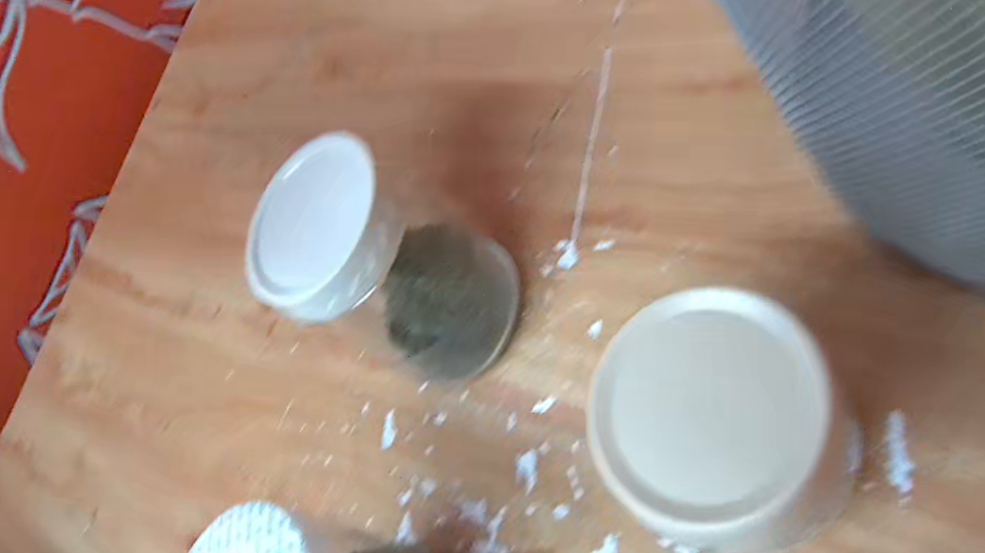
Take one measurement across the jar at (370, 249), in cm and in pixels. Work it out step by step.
True span: about 14.1 cm
Edges: (262, 197), (516, 319)
Span in the image = sqrt((516 - 262)^2 + (319 - 197)^2) = 282 px
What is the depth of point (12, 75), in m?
0.726
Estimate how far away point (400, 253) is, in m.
0.354
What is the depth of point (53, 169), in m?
0.766
